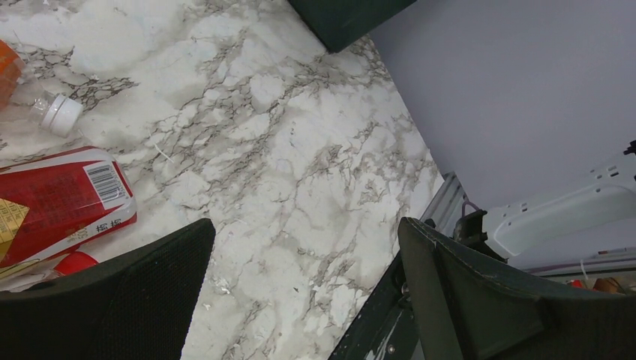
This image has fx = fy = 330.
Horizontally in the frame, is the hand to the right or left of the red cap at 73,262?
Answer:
right
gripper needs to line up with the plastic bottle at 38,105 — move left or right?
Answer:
left
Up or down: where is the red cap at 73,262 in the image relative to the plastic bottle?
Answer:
down
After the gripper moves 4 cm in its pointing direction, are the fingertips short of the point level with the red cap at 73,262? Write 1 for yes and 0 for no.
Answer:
0
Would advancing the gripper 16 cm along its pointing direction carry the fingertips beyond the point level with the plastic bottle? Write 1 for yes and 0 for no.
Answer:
1
